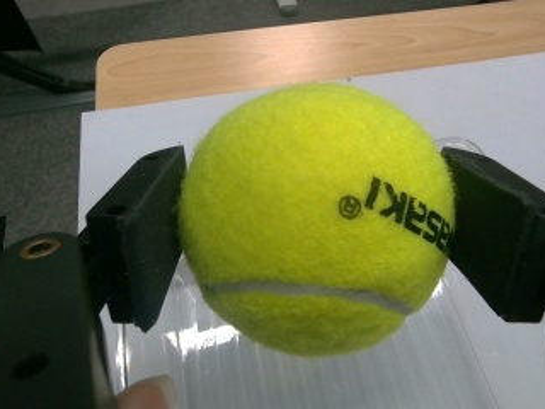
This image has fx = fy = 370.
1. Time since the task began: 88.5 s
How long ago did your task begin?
The task began 88.5 seconds ago.
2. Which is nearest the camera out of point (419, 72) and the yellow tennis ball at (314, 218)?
the yellow tennis ball at (314, 218)
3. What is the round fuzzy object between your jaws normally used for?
Playing tennis
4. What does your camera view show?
A yellow-green tennis ball sits between two black gripper jaws, above a clear plastic item and a white surface, with a wooden edge behind.
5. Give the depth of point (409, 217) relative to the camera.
8.0 centimetres
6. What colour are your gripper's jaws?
Black
